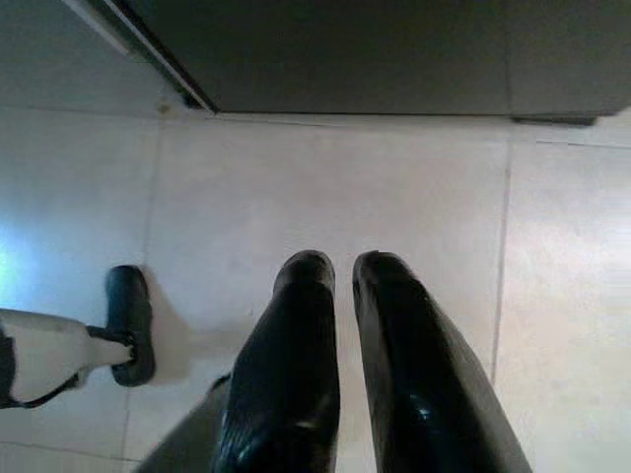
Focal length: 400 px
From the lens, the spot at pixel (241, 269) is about 64.1cm away.
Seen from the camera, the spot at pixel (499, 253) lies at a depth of 60.8cm.
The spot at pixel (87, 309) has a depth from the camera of 66.3cm.
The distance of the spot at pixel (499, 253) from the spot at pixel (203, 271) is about 46.7cm.
